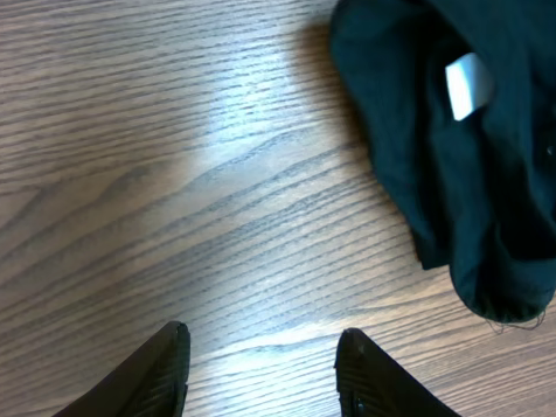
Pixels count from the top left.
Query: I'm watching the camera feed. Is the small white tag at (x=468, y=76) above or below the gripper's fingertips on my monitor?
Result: above
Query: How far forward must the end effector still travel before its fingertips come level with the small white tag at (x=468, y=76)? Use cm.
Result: about 14.1 cm
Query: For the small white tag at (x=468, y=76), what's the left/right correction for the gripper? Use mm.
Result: right 109 mm
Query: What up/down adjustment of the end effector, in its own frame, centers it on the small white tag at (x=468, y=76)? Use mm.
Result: up 46 mm
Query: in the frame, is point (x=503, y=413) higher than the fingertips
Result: no
